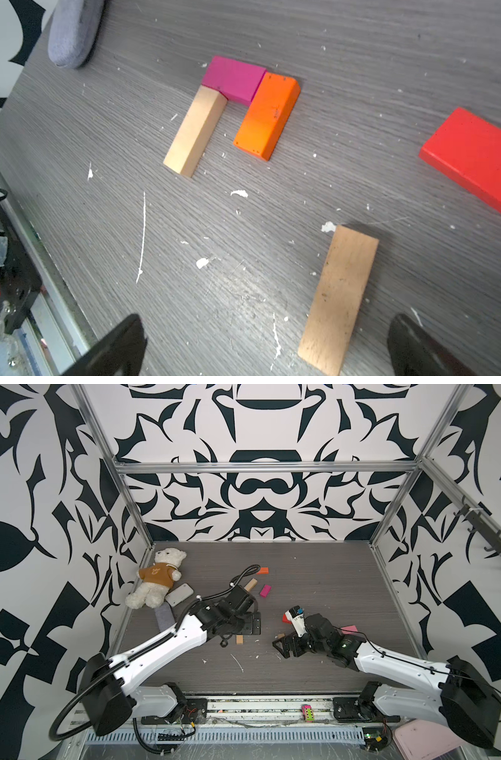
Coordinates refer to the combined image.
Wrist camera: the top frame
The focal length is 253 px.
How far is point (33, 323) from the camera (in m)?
0.277
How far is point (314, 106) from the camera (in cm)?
19.2
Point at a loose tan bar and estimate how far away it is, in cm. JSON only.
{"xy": [340, 302], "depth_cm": 14.1}
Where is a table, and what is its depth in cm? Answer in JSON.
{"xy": [431, 52], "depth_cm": 16.5}
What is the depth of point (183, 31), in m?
0.278
